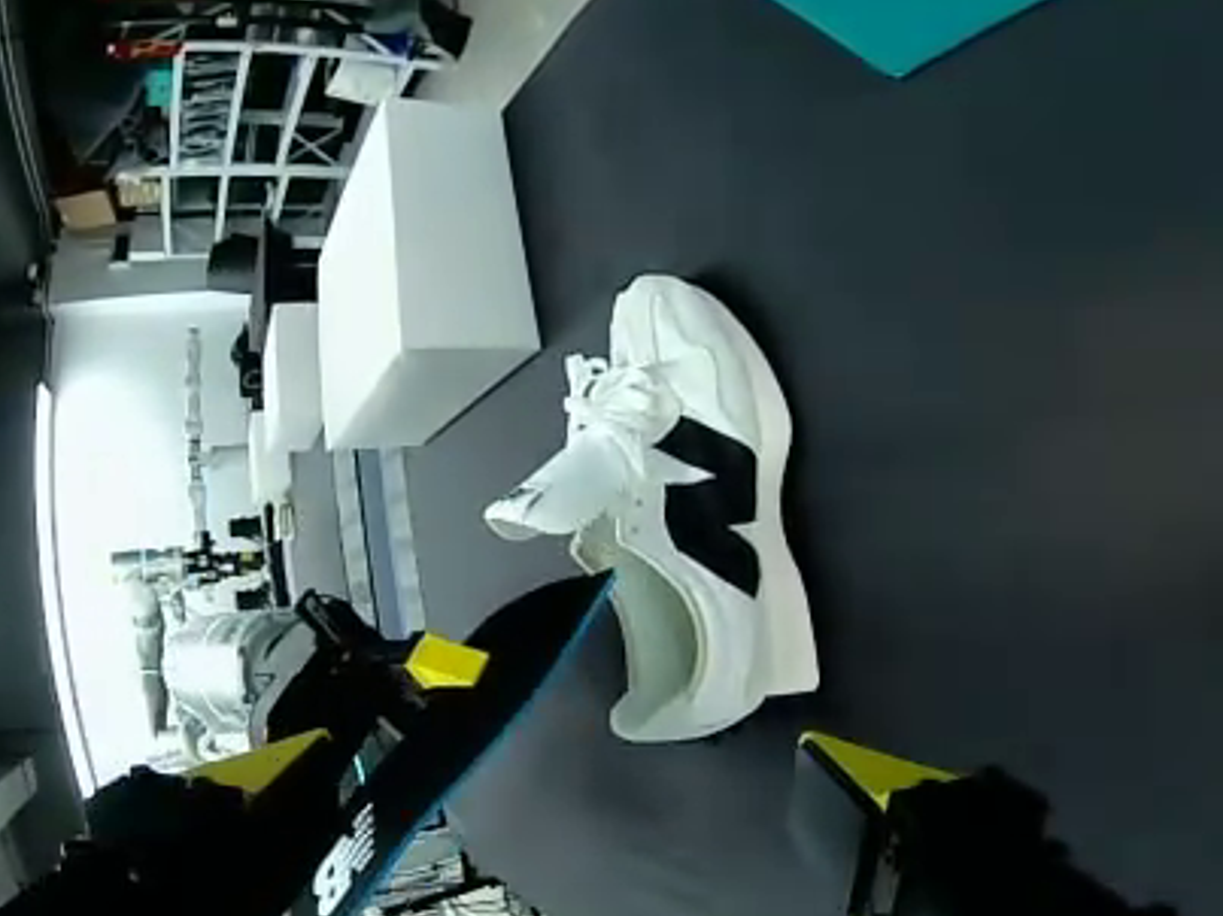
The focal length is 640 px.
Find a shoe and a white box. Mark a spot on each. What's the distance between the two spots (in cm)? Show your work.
Shoe: pixel (660, 486), depth ≈ 33.8 cm
White box: pixel (423, 268), depth ≈ 53.8 cm
Gap across the image ≈ 27.5 cm
Depth gap = 53.8 − 33.8 = 20.0 cm
Total distance = √(gap across the image² + depth gap²) = √(27.5² + 20.0²) = 34.0 cm
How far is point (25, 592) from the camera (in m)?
3.318
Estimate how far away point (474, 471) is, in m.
0.760
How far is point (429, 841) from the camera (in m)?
2.086
